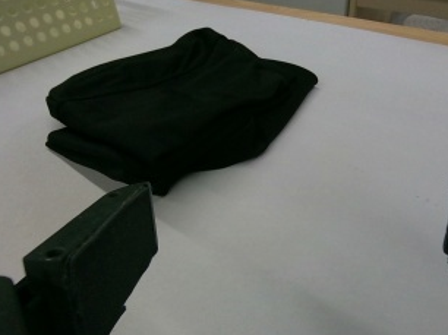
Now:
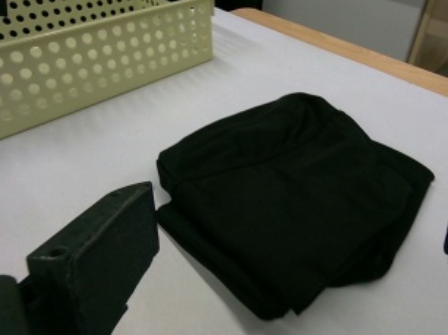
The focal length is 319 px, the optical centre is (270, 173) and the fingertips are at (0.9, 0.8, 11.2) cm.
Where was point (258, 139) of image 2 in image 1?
[148, 68]
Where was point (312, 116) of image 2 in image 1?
[202, 45]
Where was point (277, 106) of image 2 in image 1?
[173, 44]
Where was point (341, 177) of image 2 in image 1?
[223, 83]
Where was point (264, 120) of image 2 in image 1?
[156, 55]
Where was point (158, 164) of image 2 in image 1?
[48, 99]
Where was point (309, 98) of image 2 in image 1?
[199, 31]
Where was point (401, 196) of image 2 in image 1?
[272, 85]
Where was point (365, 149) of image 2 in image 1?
[246, 60]
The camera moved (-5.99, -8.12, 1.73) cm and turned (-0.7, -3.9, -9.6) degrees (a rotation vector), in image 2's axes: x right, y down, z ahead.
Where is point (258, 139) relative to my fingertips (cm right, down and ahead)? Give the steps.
In image 1: (148, 68)
Lens distortion: small
Without the rotation = (148, 68) rotated by (0.7, 3.9, 9.6) degrees = (191, 49)
Shift in y = 49 − 139 = -90 px
Pixels from centre = 49 − 173 = -124 px
Depth = (focal length × move down − pixels from centre × move ahead) ÷ shift = (319 × (-8.12) − (-124) × 1.73) ÷ (-90) = (-2590.28 − (-214.52)) ÷ (-90) = -2375.76 ÷ (-90) = 26.4 cm
Right of the camera = (x − centre x) × depth ÷ focal length = (258 − 270) × 26.4 ÷ 319 = -1.0 cm
Down from the camera = (y − centre y) × depth ÷ focal length = (139 − 173) × 26.4 ÷ 319 = -2.8 cm
Offset = (right, down, depth) − fingertips = (-1.0, -2.8, 26.4) − (0.9, 0.8, 11.2) = (-1.9, -3.6, 15.2) cm
Is that point where the fingertips would close? no
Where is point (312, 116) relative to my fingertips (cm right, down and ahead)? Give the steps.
In image 1: (202, 45)
Lens distortion: small
Without the rotation = (202, 45) rotated by (0.7, 3.9, 9.6) degrees = (246, 34)
Shift in y = 34 − 116 = -82 px
Pixels from centre = 34 − 173 = -139 px
Depth = (focal length × move down − pixels from centre × move ahead) ÷ shift = (319 × (-8.12) − (-139) × 1.73) ÷ (-82) = (-2590.28 − (-240.47)) ÷ (-82) = -2349.81 ÷ (-82) = 28.7 cm
Right of the camera = (x − centre x) × depth ÷ focal length = (312 − 270) × 28.7 ÷ 319 = 3.8 cm
Down from the camera = (y − centre y) × depth ÷ focal length = (116 − 173) × 28.7 ÷ 319 = -5.1 cm
Offset = (right, down, depth) − fingertips = (3.8, -5.1, 28.7) − (0.9, 0.8, 11.2) = (2.9, -5.9, 17.5) cm
Is that point where the fingertips would close? no
